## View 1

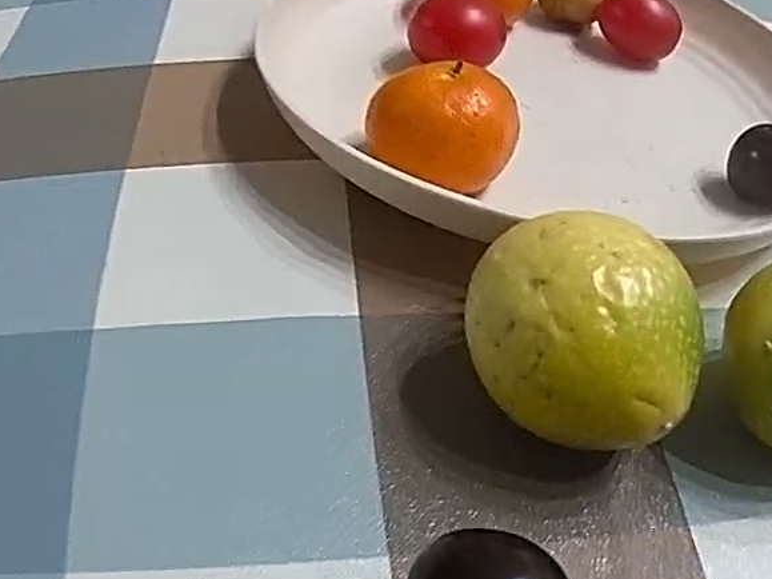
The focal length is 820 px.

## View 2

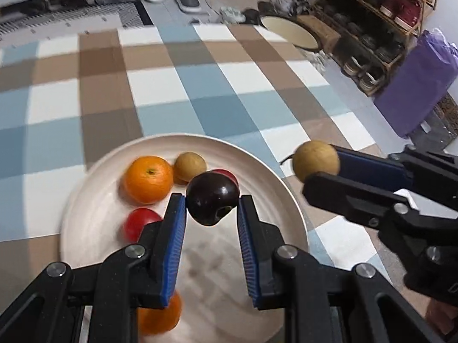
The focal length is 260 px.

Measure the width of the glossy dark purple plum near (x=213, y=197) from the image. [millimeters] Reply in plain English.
Best guess: 28 millimeters.
